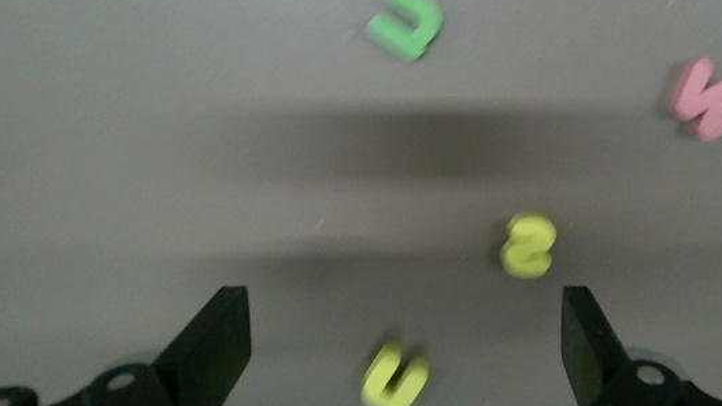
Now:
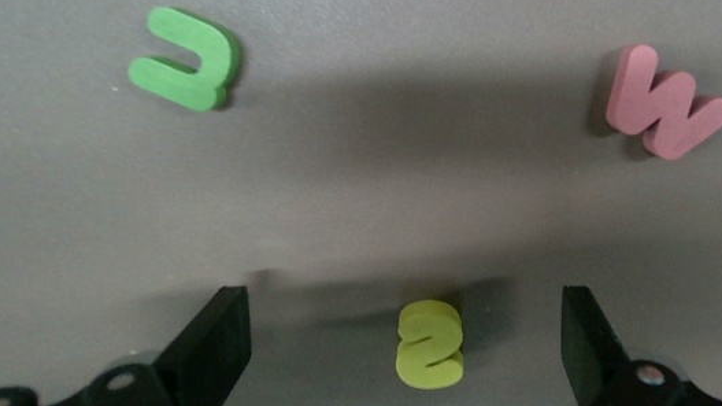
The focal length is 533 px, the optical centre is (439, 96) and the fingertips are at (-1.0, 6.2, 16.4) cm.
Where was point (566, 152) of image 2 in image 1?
[638, 127]
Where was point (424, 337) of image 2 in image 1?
[526, 238]
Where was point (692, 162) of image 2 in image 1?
out of view
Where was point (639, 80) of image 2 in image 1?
[696, 83]
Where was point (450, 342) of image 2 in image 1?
[544, 244]
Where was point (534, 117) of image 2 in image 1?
[623, 98]
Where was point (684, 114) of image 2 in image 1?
out of view
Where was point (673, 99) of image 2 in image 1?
[717, 98]
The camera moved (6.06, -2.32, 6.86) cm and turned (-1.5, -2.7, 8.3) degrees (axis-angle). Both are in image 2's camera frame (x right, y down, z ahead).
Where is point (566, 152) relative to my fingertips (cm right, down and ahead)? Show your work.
In image 1: (638, 127)
Lens distortion: small
Without the rotation = (638, 127) rotated by (1.5, 2.7, -8.3) degrees = (668, 82)
Parallax in x = 668 − 566 = 102 px
Pixels from centre = 668 − 439 = 229 px
Depth = (focal length × move right − pixels from centre × move ahead) ÷ parallax = (533 × 6.06 − 229 × 6.86) ÷ 102 = (3229.98 − 1570.94) ÷ 102 = 1659.04 ÷ 102 = 16.3 cm
Right of the camera = (x − centre x) × depth ÷ focal length = (566 − 439) × 16.3 ÷ 533 = 3.9 cm
Down from the camera = (y − centre y) × depth ÷ focal length = (152 − 96) × 16.3 ÷ 533 = 1.7 cm
From the fingertips = (right, down, depth) − fingertips = (3.9, 1.7, 16.3) − (-1.0, 6.2, 16.4) = (4.9, -4.5, -0.1) cm
Would the fingertips close on that exact spot? no
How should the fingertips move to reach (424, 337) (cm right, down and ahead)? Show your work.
In image 1: (526, 238)
Lens distortion: small
Without the rotation = (526, 238) rotated by (1.5, 2.7, -8.3) degrees = (570, 209)
Parallax in x = 570 − 424 = 146 px
Pixels from centre = 570 − 439 = 131 px
Depth = (focal length × move right − pixels from centre × move ahead) ÷ parallax = (533 × 6.06 − 131 × 6.86) ÷ 146 = (3229.98 − 898.66) ÷ 146 = 2331.32 ÷ 146 = 16.0 cm
Right of the camera = (x − centre x) × depth ÷ focal length = (424 − 439) × 16.0 ÷ 533 = -0.5 cm
Down from the camera = (y − centre y) × depth ÷ focal length = (337 − 96) × 16.0 ÷ 533 = 7.2 cm
From the fingertips = (right, down, depth) − fingertips = (-0.5, 7.2, 16.0) − (-1.0, 6.2, 16.4) = (0.5, 1.0, -0.4) cm
Would the fingertips close on that exact spot? maybe
